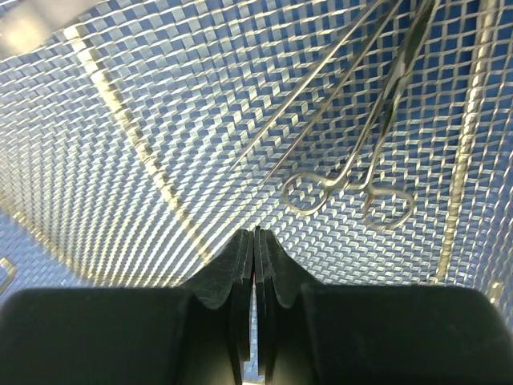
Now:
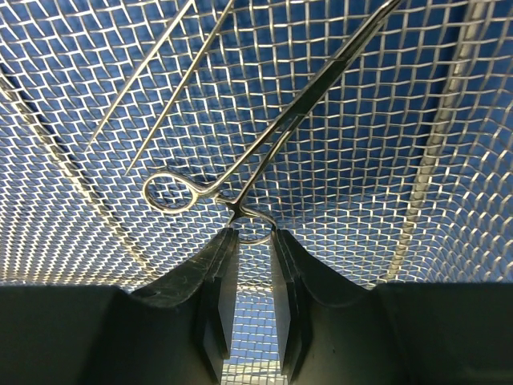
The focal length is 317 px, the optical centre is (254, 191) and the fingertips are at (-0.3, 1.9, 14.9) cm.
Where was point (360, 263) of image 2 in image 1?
[410, 260]
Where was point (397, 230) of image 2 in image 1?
[441, 226]
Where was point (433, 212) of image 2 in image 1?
[473, 206]
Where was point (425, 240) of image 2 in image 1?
[470, 235]
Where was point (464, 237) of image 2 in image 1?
[505, 227]
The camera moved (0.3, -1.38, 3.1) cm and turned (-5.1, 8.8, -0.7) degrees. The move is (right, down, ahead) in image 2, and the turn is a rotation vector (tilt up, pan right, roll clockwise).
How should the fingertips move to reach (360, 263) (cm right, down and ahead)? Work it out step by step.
Match in image 1: (410, 260)
Lens distortion: small
With the camera's turn undone = (410, 260) rotated by (5.1, -8.8, 0.7) degrees = (351, 229)
Shift in y = 229 - 263 = -34 px
Pixels from centre = 229 - 191 = 38 px
Depth = (focal length × move down - pixels from centre × move ahead) / shift = (317 × (-1.38) - 38 × 3.1) / (-34) = (-437.46 - 117.8) / (-34) = -555.26 / (-34) = 16.3 cm
Right of the camera = (x - centre x) × depth / focal length = (360 - 254) × 16.3 / 317 = 5.5 cm
Down from the camera = (y - centre y) × depth / focal length = (263 - 191) × 16.3 / 317 = 3.7 cm
From the fingertips = (right, down, depth) - fingertips = (5.5, 3.7, 16.3) - (-0.3, 1.9, 14.9) = (5.8, 1.8, 1.4) cm
Would closing now pinch that exact spot? no
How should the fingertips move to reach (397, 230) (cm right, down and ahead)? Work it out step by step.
Match in image 1: (441, 226)
Lens distortion: small
With the camera's turn undone = (441, 226) rotated by (5.1, -8.8, 0.7) degrees = (379, 198)
Shift in y = 198 - 230 = -32 px
Pixels from centre = 198 - 191 = 7 px
Depth = (focal length × move down - pixels from centre × move ahead) / shift = (317 × (-1.38) - 7 × 3.1) / (-32) = (-437.46 - 21.7) / (-32) = -459.16 / (-32) = 14.3 cm
Right of the camera = (x - centre x) × depth / focal length = (397 - 254) × 14.3 / 317 = 6.5 cm
Down from the camera = (y - centre y) × depth / focal length = (230 - 191) × 14.3 / 317 = 1.8 cm
From the fingertips = (right, down, depth) - fingertips = (6.5, 1.8, 14.3) - (-0.3, 1.9, 14.9) = (6.8, -0.1, -0.6) cm
Would closing now pinch that exact spot? no
